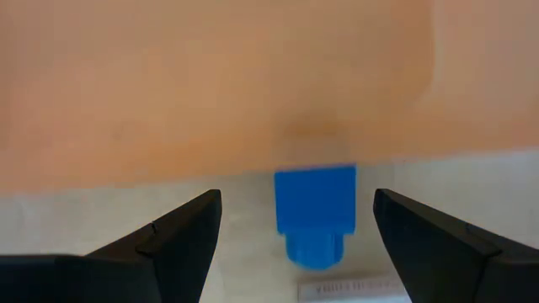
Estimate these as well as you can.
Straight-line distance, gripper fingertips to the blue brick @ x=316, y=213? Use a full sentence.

The gap between the jaw tips and the blue brick @ x=316, y=213 is about 0.5 inches.

